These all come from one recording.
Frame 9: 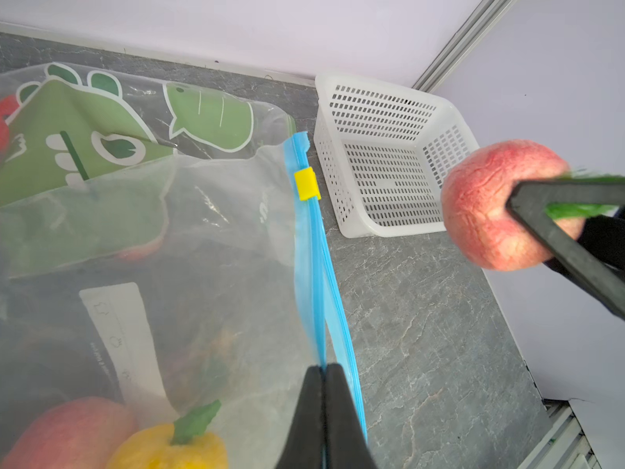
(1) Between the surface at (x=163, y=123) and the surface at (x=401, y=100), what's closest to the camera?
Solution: the surface at (x=163, y=123)
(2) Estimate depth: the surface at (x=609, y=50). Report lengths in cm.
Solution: approx. 41.0 centimeters
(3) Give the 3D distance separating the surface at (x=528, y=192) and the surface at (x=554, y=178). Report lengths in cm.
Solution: approx. 1.7 centimeters
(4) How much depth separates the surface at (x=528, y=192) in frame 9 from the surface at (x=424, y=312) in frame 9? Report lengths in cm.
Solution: approx. 32.1 centimeters
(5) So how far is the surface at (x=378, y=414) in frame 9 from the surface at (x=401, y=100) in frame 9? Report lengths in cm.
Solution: approx. 48.9 centimeters
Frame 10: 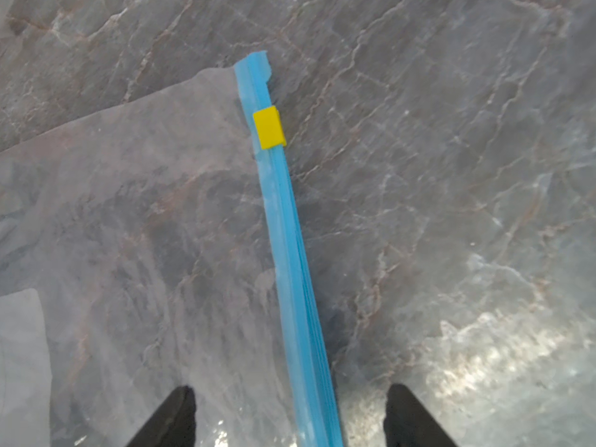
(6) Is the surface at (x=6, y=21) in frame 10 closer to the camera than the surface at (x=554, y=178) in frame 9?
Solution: no
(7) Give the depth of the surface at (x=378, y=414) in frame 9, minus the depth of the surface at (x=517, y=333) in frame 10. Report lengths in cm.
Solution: 23.0 centimeters
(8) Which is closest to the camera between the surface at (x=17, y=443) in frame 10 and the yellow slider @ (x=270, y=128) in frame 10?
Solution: the yellow slider @ (x=270, y=128) in frame 10
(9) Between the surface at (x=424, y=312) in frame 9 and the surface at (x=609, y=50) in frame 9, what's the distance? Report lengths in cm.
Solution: approx. 49.7 centimeters
